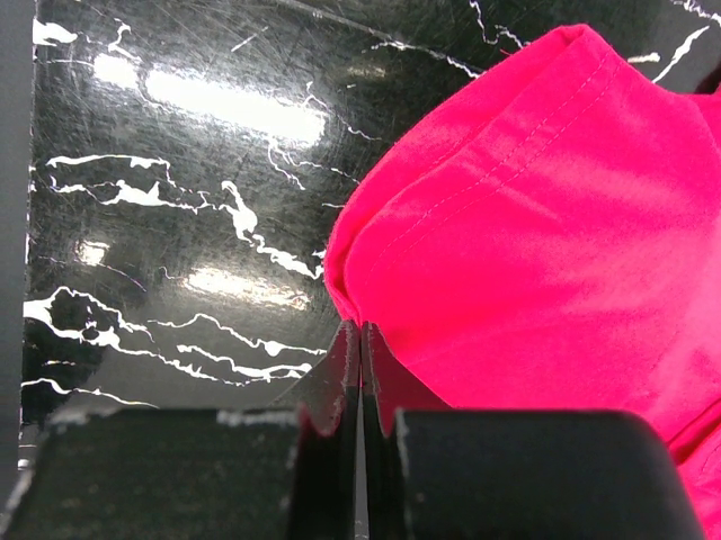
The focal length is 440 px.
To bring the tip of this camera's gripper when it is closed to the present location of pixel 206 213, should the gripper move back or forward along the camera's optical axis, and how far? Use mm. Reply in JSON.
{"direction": "forward", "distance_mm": 19}

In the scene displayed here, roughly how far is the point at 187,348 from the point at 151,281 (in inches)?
1.28

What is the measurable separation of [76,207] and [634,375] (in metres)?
0.24

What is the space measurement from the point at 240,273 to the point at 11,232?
0.09m

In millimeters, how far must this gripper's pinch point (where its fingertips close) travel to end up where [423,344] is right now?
34

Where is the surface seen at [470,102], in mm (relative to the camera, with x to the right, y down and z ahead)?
(36, -58, 148)

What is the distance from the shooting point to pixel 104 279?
0.18 m

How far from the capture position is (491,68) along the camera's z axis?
15.2 centimetres

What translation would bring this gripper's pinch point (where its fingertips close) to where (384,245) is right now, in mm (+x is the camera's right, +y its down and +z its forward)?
(9, -30, 11)

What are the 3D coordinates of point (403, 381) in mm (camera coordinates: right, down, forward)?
(8, 23, 93)

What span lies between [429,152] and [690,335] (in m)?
0.14

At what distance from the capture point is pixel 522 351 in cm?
17.7

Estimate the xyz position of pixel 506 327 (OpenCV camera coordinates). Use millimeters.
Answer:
(55, 21, 171)

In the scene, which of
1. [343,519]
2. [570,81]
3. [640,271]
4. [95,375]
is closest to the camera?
[343,519]

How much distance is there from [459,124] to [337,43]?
4.9 centimetres

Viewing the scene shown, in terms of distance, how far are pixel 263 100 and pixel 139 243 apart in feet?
0.24

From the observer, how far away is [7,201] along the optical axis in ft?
0.54

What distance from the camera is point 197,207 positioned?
167 millimetres

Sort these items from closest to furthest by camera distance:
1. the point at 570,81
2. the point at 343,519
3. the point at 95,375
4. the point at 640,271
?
the point at 343,519, the point at 570,81, the point at 640,271, the point at 95,375

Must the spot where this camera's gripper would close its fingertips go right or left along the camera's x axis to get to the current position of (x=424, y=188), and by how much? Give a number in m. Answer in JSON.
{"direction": "right", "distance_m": 0.022}

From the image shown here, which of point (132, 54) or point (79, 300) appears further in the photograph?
point (79, 300)

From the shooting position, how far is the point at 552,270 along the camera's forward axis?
0.538 ft

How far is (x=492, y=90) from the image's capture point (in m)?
0.15

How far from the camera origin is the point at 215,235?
0.562 feet

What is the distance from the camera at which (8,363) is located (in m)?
0.19

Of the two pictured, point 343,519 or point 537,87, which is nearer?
point 343,519

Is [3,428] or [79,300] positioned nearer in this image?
[79,300]
